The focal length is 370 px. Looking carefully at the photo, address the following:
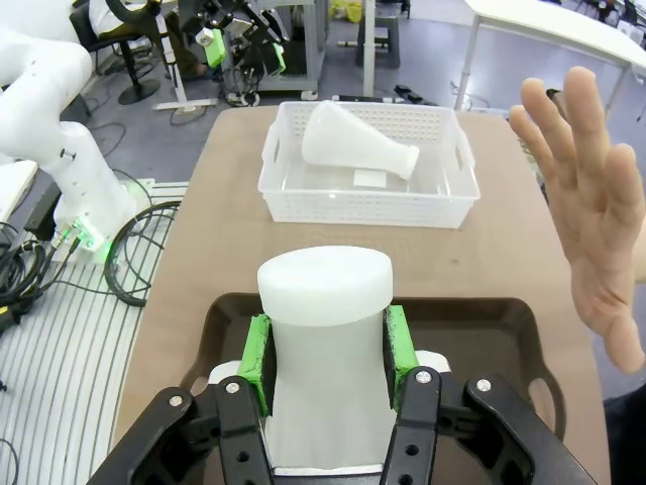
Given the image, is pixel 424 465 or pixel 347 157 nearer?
pixel 424 465

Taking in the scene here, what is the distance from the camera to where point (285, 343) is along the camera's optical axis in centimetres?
13.3

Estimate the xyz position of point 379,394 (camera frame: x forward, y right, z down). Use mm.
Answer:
(139, 22, 57)

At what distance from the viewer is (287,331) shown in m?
0.131

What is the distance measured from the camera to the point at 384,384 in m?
0.140

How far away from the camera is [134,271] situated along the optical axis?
2.112ft

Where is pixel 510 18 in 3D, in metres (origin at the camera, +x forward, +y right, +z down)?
(1.097, 0.731, -0.919)

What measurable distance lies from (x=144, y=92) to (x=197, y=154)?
1.139m

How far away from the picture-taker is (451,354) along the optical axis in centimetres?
39.3

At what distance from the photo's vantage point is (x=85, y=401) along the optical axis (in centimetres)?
50.0

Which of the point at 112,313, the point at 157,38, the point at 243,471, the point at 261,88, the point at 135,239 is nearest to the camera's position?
the point at 243,471

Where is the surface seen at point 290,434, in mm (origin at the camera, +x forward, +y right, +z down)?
(142, -14, 77)

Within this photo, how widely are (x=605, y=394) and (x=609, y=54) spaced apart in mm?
1410

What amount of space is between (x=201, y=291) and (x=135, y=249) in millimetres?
314

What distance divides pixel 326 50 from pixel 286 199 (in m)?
2.749

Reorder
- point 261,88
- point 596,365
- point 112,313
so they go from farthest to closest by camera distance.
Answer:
point 261,88
point 112,313
point 596,365

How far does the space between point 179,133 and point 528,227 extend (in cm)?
221.1

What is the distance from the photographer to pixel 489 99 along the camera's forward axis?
2247 mm

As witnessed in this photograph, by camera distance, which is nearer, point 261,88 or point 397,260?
point 397,260

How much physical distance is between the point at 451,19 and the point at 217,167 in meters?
3.858

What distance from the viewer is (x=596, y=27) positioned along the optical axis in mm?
1229

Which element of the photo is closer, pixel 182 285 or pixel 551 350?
pixel 551 350

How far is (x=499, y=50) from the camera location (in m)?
2.812
